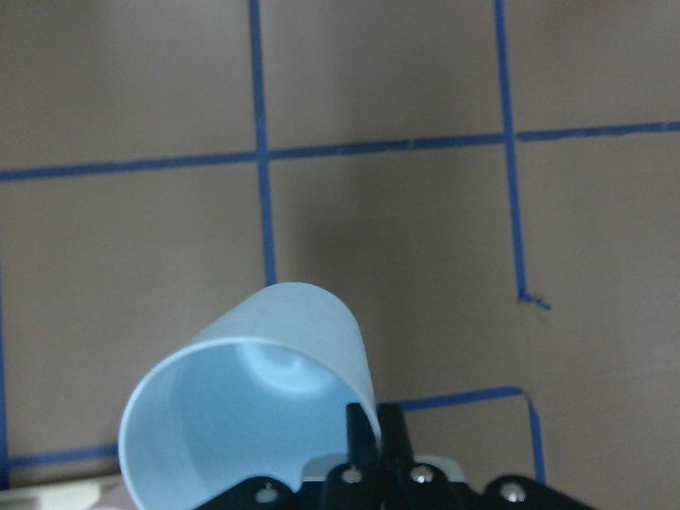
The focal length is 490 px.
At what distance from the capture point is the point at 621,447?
0.489 m

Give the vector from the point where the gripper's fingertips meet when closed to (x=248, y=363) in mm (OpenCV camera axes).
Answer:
(-51, -14, 38)

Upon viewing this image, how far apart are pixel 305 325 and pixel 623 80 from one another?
53.7 centimetres

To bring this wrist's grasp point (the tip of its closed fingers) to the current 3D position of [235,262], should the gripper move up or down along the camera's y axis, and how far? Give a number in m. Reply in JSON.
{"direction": "up", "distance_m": 0.050}

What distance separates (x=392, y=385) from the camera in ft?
1.520

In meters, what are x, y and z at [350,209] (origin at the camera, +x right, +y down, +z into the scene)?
(0.006, -0.043, 0.477)

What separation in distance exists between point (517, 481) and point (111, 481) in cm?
41.8

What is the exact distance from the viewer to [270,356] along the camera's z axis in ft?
0.662

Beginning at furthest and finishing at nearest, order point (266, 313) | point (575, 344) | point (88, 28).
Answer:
point (575, 344)
point (88, 28)
point (266, 313)

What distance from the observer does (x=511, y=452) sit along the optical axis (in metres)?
0.471

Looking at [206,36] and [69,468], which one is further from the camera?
[206,36]

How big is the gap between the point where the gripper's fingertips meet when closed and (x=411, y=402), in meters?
0.318

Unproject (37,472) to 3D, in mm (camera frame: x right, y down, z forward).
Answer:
(-262, 187, 418)

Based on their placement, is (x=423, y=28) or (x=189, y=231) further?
(x=423, y=28)

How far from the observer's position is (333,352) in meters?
0.134

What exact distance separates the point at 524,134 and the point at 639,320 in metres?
0.225

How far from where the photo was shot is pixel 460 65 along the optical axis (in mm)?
503

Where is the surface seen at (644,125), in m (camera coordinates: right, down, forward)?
(0.322, -0.138, 0.526)

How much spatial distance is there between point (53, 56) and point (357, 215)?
313 mm

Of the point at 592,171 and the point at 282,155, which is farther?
the point at 592,171

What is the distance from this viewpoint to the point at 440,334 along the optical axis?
47.5cm

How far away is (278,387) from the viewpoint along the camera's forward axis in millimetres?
199

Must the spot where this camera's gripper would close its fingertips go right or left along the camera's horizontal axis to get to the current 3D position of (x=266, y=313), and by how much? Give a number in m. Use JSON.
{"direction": "left", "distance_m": 0.035}

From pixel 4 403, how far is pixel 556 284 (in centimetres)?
52.1

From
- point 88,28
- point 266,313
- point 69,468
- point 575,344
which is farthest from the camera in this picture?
point 575,344

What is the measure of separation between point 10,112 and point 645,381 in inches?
26.01

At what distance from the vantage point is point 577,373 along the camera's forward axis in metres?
0.491
